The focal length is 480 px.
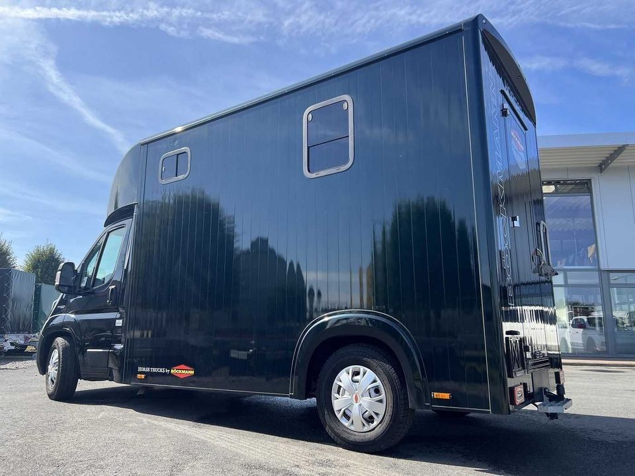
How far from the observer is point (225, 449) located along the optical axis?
171 inches

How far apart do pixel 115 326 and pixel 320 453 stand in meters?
3.37

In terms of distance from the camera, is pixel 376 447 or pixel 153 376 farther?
pixel 153 376

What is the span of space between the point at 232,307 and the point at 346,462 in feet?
6.55

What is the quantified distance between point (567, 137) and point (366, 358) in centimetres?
1259

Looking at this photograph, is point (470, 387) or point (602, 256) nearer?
point (470, 387)

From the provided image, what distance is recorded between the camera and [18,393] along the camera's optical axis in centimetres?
768

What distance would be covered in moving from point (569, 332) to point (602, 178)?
4.89 m

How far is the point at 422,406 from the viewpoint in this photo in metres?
3.74

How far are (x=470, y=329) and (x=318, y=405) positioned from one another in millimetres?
1570

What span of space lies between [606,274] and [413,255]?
1319cm

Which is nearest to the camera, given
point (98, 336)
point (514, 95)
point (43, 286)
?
point (514, 95)

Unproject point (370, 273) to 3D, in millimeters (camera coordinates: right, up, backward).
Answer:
(466, -310, -4234)

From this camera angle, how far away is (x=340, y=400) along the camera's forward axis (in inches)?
163

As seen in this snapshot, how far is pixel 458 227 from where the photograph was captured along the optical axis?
3.84m

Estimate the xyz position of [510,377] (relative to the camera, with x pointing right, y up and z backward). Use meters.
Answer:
(1.41, -1.02, -3.54)

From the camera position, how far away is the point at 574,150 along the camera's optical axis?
45.9 feet

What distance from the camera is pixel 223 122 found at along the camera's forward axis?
5.66 metres

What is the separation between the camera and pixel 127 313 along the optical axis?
607cm

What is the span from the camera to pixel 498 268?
367cm

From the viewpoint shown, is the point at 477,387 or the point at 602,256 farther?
the point at 602,256

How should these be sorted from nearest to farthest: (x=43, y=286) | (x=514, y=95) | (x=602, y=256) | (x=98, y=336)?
(x=514, y=95) → (x=98, y=336) → (x=602, y=256) → (x=43, y=286)

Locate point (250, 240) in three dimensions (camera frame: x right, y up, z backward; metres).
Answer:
(-0.71, -0.03, -5.15)
